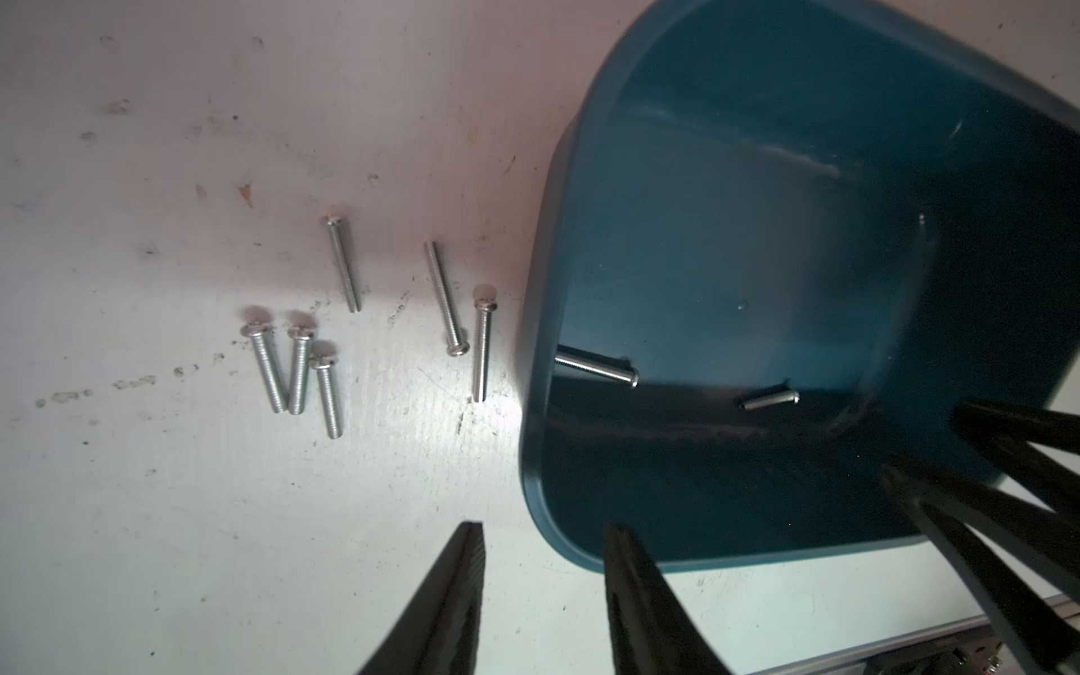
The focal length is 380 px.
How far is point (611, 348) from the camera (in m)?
0.176
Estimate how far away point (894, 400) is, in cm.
22.3
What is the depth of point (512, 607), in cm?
21.2
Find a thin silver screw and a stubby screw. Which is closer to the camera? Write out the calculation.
Thin silver screw: at (459, 345), depth ≈ 15.7 cm
Stubby screw: at (301, 333), depth ≈ 13.6 cm
Comparison: 13.6 < 15.7
Closer to the camera: stubby screw
